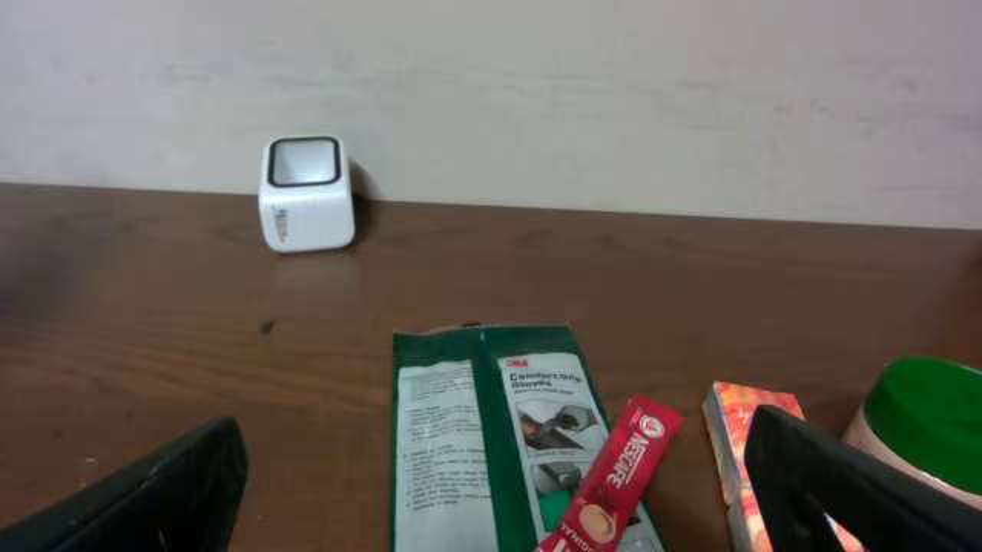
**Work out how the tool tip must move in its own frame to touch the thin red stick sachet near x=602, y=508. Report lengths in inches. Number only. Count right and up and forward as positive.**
2.2, -5.4, 4.1

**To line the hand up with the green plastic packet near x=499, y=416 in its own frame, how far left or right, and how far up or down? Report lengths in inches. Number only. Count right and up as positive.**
0.3, -5.3

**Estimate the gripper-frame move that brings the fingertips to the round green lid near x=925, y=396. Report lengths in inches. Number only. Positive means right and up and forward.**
8.2, -3.1, 4.6

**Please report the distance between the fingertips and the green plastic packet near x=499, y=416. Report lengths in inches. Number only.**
8.5

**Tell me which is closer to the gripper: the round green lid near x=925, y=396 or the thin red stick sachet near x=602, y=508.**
thin red stick sachet

